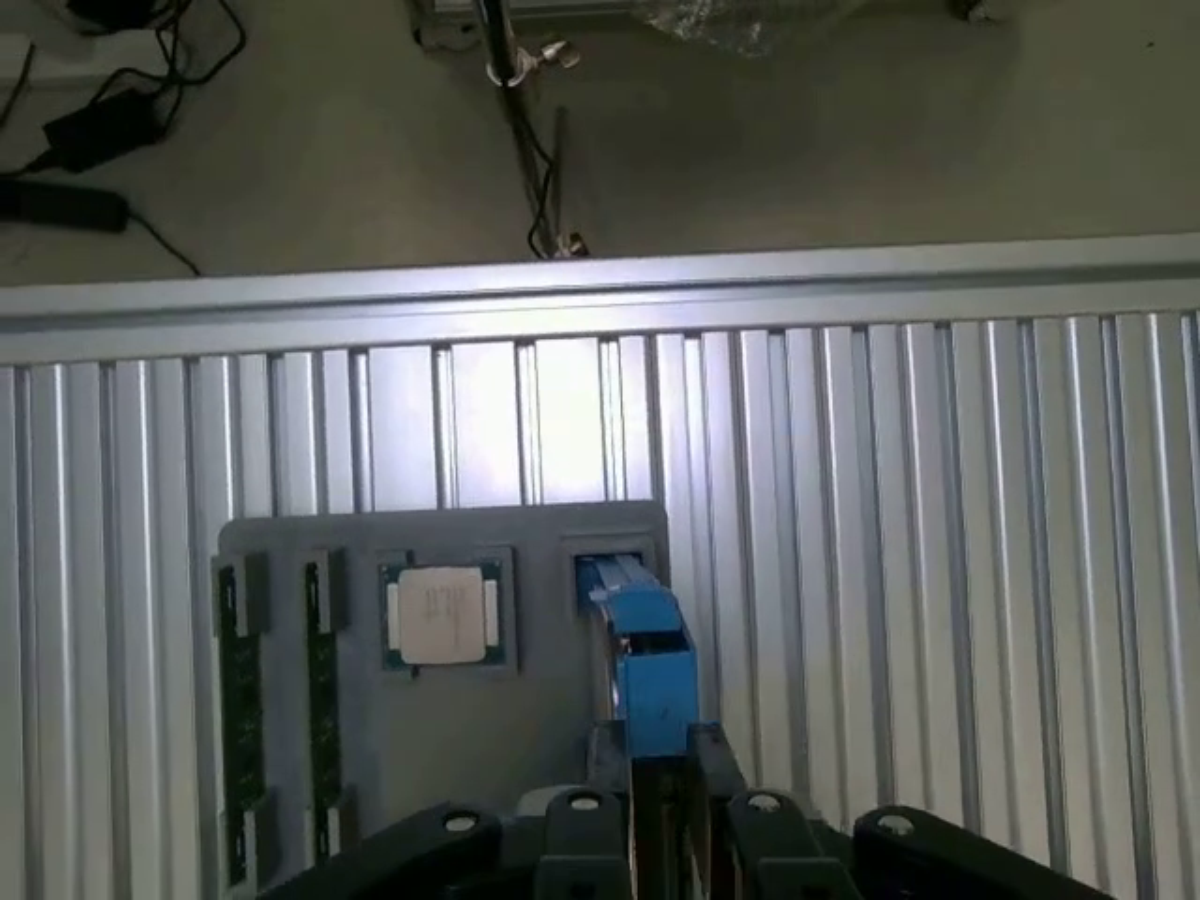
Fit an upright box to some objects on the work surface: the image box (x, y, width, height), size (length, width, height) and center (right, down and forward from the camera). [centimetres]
1. gray plastic tray: [219, 502, 449, 392]; [19.7, 15.9, 1.6]; [-6.6, 10.5, 33.4] cm

